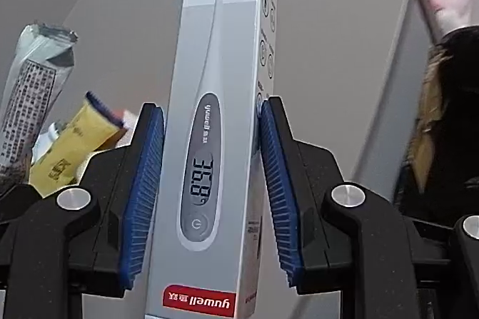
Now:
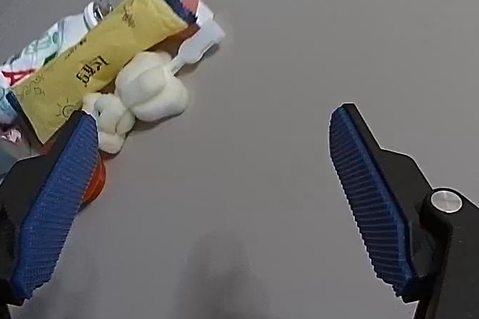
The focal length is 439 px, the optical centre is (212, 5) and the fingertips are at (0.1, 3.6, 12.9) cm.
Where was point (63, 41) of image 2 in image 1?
[37, 152]
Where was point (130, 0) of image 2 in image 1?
[77, 117]
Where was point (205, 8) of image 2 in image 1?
[130, 115]
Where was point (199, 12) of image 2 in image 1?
[125, 118]
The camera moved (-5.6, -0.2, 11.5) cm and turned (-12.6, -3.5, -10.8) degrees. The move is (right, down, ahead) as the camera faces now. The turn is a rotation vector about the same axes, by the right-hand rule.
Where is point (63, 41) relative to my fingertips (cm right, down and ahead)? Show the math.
Same point in image 1: (37, 152)
Lens distortion: too large to triangulate
Depth ≈ 30.9 cm
Right of the camera ≈ -11.0 cm
Down from the camera ≈ 2.7 cm
Offset = (right, down, depth) - fingertips = (-11.0, 2.7, 30.9) - (0.1, 3.6, 12.9) = (-11.1, -0.9, 18.0) cm
If I closed now, would that point be between the fingertips? no
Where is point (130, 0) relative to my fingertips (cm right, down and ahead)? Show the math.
Same point in image 1: (77, 117)
Lens distortion: too large to triangulate
Depth ≈ 27.9 cm
Right of the camera = (x - centre x) · depth / focal length = (130 - 212) · 27.9 / 439 = -5.2 cm
Down from the camera = (y - centre y) · depth / focal length = (0 - 5) · 27.9 / 439 = -0.3 cm
Offset = (right, down, depth) - fingertips = (-5.2, -0.3, 27.9) - (0.1, 3.6, 12.9) = (-5.3, -3.9, 15.0) cm
If I closed now, would that point be between the fingertips? no
